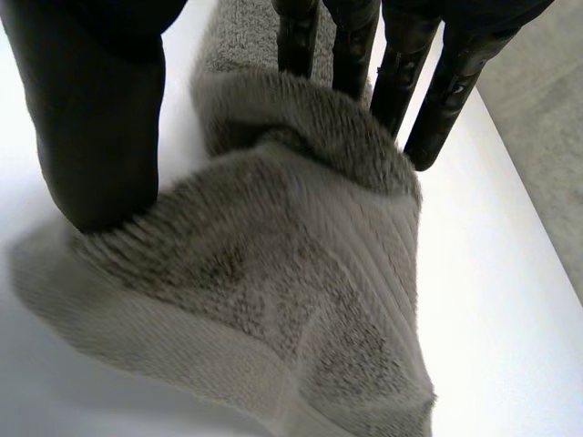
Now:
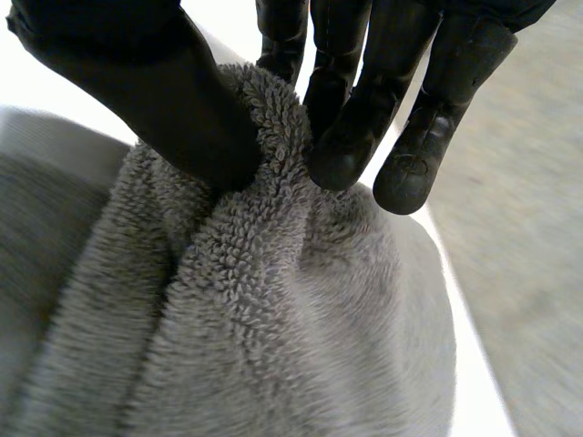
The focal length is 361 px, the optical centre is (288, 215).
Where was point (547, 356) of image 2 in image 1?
out of view
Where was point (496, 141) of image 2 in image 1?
out of view
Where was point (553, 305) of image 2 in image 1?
out of view
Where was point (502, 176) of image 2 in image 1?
out of view
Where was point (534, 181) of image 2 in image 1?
out of view
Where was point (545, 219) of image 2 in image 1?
out of view
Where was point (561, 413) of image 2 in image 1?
out of view
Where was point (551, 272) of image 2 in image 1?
out of view
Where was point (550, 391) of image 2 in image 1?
out of view
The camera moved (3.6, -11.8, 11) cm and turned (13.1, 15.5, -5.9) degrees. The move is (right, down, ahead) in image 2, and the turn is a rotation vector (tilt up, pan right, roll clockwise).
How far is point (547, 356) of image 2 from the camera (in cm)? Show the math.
In image 1: out of view, so can't triangulate
Estimated depth ≈ 50.8 cm
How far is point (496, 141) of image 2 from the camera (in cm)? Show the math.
In image 1: out of view, so can't triangulate
Estimated depth ≈ 62.1 cm
